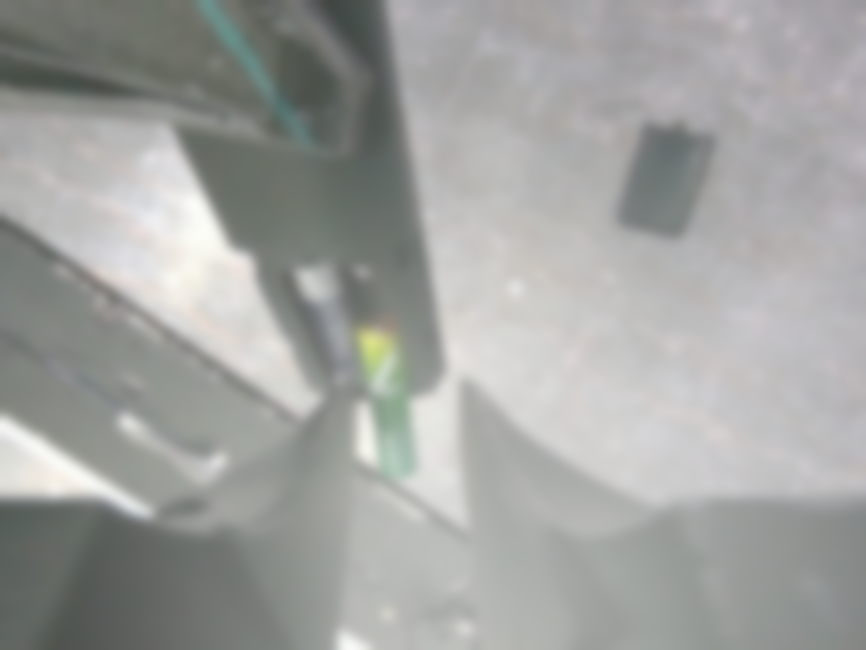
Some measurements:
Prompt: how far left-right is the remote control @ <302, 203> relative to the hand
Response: 0.02 metres left.

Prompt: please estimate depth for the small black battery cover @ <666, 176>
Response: 0.32 metres.

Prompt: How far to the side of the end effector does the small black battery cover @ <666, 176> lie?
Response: 0.14 metres right.

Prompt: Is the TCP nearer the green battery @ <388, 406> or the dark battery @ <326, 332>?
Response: The green battery.

